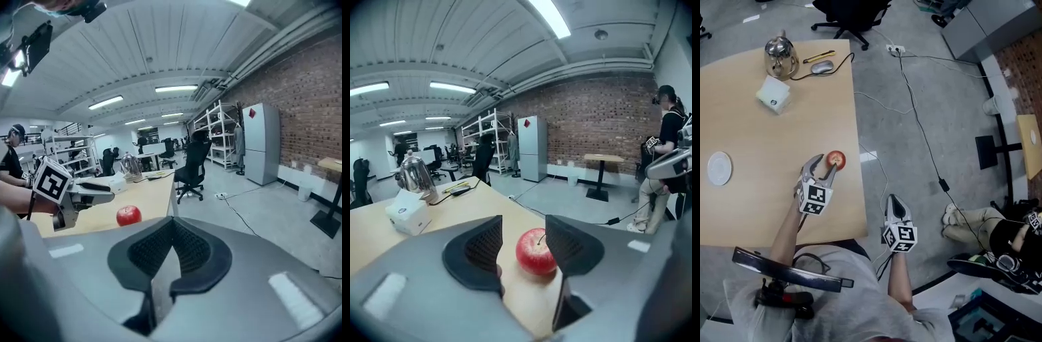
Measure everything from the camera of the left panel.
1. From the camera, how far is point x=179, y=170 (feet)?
6.3 feet.
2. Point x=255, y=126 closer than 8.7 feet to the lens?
yes
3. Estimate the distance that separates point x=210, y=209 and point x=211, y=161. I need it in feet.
About 8.6 feet.
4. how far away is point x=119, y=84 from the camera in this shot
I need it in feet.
About 6.5 feet from the camera.
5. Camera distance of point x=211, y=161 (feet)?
Point x=211, y=161 sits about 11.9 feet away.
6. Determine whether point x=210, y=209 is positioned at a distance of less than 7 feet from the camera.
yes
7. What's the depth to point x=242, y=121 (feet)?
Point x=242, y=121 sits about 6.4 feet away.
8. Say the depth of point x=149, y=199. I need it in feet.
It's about 1.6 feet away.
